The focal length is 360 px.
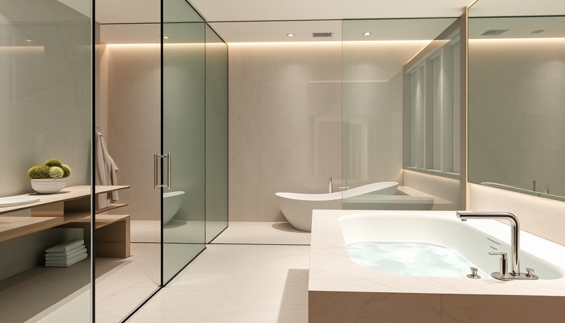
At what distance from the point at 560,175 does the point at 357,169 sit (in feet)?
6.55

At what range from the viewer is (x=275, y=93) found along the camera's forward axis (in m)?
5.46

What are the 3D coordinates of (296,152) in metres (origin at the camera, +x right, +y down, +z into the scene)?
(0.21, -0.14, 5.46)

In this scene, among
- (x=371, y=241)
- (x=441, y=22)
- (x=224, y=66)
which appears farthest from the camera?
(x=224, y=66)

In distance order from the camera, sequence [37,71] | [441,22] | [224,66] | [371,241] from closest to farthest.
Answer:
1. [37,71]
2. [371,241]
3. [441,22]
4. [224,66]

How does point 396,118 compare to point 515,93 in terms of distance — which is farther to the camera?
point 396,118

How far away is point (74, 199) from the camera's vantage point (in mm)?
1876

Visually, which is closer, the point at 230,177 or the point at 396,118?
the point at 396,118

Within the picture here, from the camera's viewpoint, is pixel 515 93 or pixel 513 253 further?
pixel 515 93

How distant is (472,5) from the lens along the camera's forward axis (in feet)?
11.3

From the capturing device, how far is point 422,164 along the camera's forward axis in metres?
3.81

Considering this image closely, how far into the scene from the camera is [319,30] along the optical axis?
465 centimetres

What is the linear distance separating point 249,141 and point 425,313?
14.2ft

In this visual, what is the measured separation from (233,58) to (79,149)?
3.90m

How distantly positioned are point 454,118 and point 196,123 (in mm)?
2741

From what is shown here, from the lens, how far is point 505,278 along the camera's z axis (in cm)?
159

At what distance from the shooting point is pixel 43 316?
1.73 metres

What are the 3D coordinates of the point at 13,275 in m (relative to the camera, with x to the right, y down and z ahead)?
(-1.11, 0.47, 1.58)

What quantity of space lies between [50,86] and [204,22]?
290 cm

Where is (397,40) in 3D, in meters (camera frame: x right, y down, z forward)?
(1.25, -1.32, 3.86)

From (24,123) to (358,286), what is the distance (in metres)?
1.55

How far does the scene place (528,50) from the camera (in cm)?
243

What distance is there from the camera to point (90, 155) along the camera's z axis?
6.68ft
